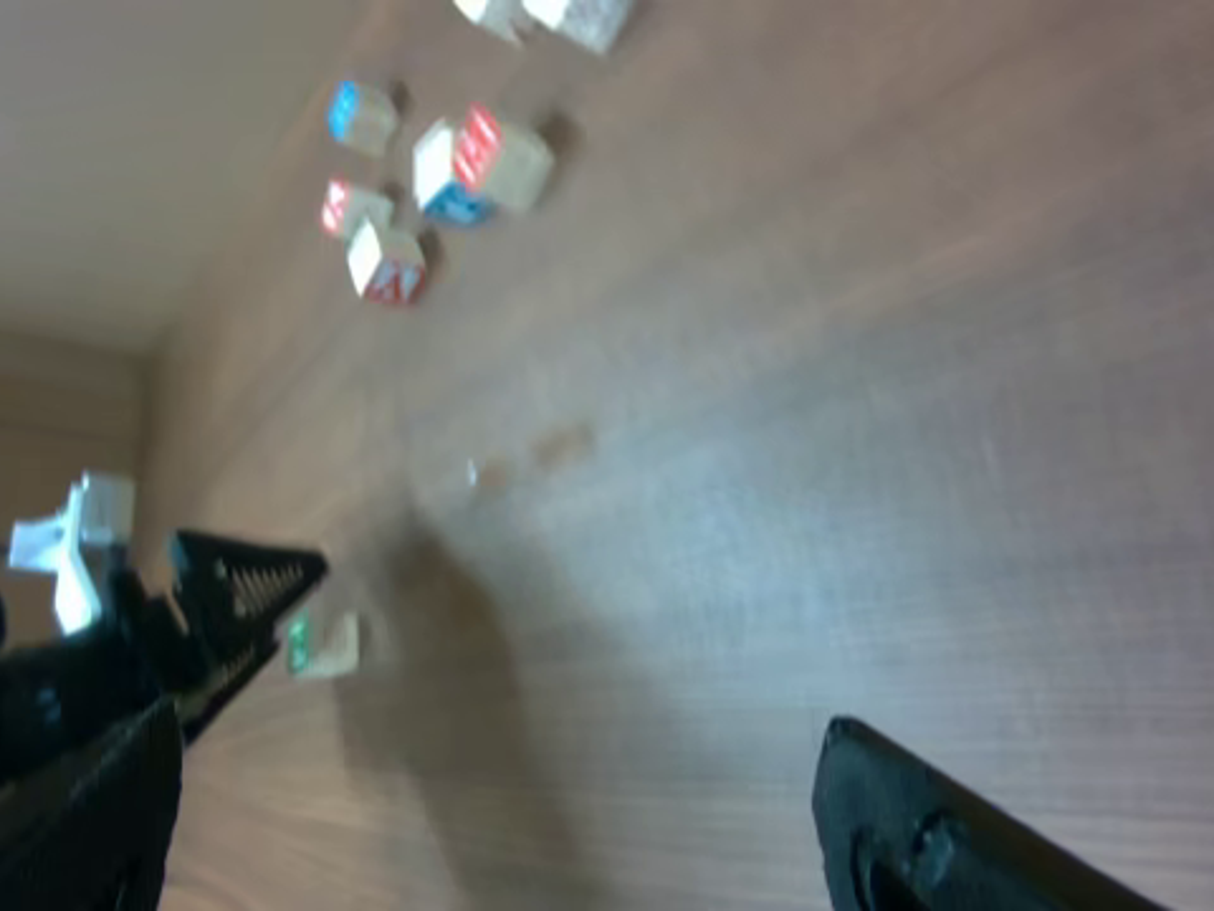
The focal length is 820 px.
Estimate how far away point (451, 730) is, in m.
0.368
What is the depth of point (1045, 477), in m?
0.179
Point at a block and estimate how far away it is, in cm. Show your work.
Location: (446, 201)
Endpoints: (423, 140), (464, 224)
Size in pixels = √((464 − 423)² + (224 − 140)²) = 93 px
True size ≈ 4.4 cm
Depth = focal length × true size / size in pixels = 820 × 4.4 / 93 = 38.8 cm
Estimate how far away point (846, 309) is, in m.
0.227
